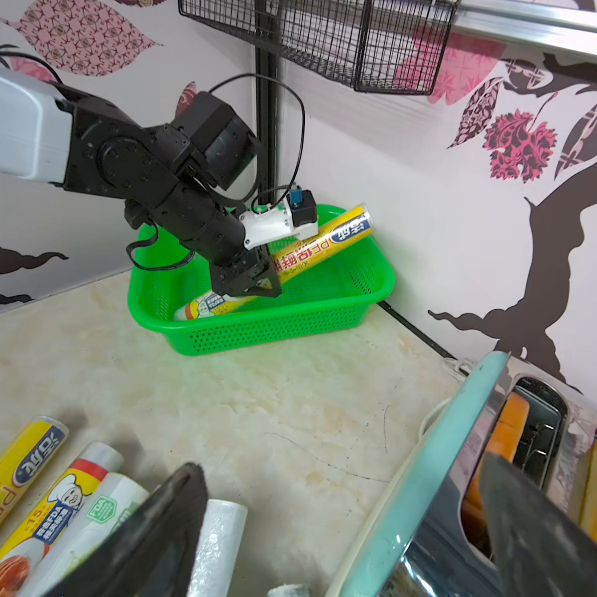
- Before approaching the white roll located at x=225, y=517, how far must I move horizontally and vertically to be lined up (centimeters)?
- 9.8 cm to the left / 19.8 cm down
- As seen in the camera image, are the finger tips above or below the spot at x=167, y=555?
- above
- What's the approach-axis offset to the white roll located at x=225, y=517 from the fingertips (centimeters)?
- roughly 10.7 cm
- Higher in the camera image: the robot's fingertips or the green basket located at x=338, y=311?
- the green basket located at x=338, y=311
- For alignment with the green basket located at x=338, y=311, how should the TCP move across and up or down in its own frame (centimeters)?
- 0.8 cm to the left / 16.8 cm down
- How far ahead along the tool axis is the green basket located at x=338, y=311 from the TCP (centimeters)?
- roughly 37.1 cm
